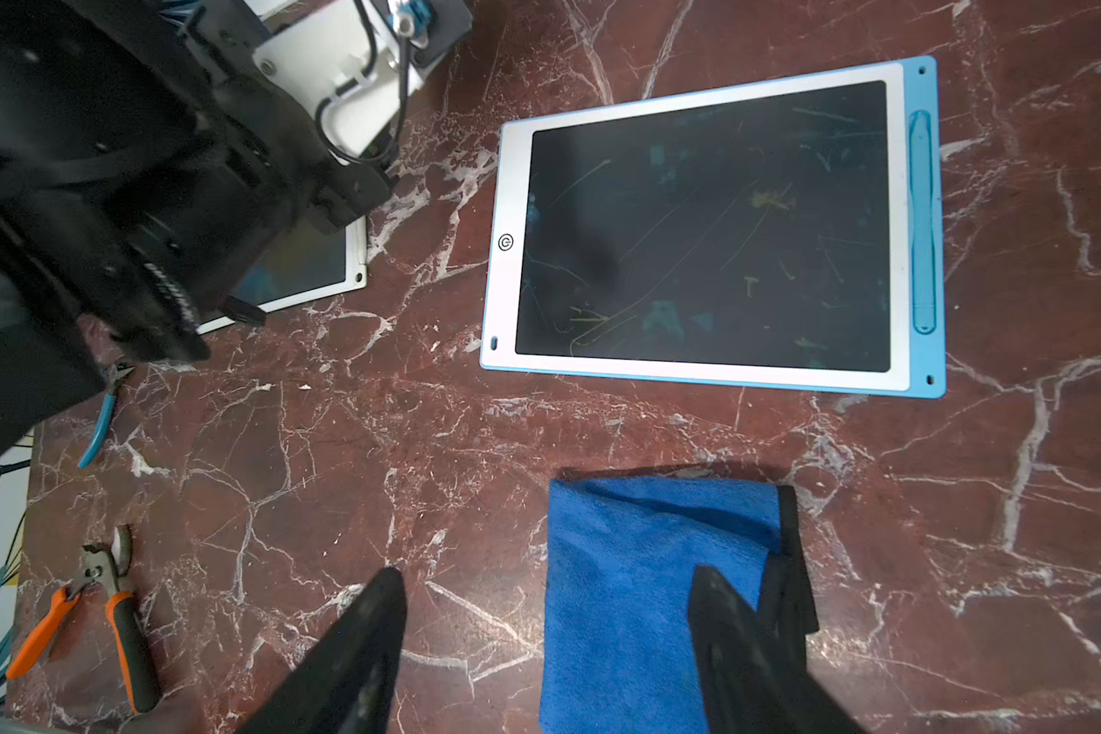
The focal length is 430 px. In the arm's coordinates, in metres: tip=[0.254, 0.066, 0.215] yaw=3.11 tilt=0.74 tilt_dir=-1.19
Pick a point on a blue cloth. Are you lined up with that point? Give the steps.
Blue cloth: at (634, 533)
Spot straight below the gripper: (652, 491)
Offset right in the image: about -0.010 m
Offset up in the image: about -0.022 m
Image right, in the arm's axes = (cos(yaw), sin(yaw)) = (cos(3.11), sin(3.11)) = (-1.000, 0.032)
Image up, in the arm's axes = (-sin(yaw), cos(yaw)) = (-0.032, -1.000)
Move = offset right * image right + offset up * image up = -0.010 * (-1.000, 0.032) + (-0.022) * (-0.032, -1.000) = (0.011, 0.022) m
Target = tip + move = (0.254, 0.066) + (0.011, 0.022) = (0.265, 0.088) m
Distance to move = sqrt(0.011^2 + 0.022^2) = 0.025 m
Lined up (within 0.02 m)? 0.025 >= 0.02, so no
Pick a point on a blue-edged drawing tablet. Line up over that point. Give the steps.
Blue-edged drawing tablet: at (716, 238)
Spot straight below the gripper: (652, 491)
Offset right in the image: about 0.047 m
Offset up in the image: about 0.152 m
Image right, in the arm's axes = (cos(yaw), sin(yaw)) = (cos(3.11), sin(3.11)) = (-1.000, 0.032)
Image up, in the arm's axes = (-sin(yaw), cos(yaw)) = (-0.032, -1.000)
Move = offset right * image right + offset up * image up = 0.047 * (-1.000, 0.032) + 0.152 * (-0.032, -1.000) = (-0.052, -0.150) m
Target = tip + move = (0.254, 0.066) + (-0.052, -0.150) = (0.202, -0.084) m
Distance to move = sqrt((-0.052)^2 + (-0.150)^2) = 0.159 m
Lined up to begin with (within 0.02 m)? 0.159 >= 0.02, so no
